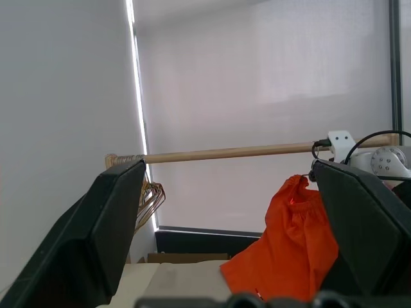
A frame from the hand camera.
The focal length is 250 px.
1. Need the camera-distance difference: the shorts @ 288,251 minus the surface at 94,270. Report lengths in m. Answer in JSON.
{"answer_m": 0.503}
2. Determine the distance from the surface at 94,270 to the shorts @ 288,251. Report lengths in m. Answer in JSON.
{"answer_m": 0.581}
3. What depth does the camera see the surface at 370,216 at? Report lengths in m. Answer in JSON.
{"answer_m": 0.071}
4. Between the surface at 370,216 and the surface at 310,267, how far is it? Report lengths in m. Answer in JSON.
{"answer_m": 0.517}
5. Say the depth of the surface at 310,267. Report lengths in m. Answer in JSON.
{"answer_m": 0.511}
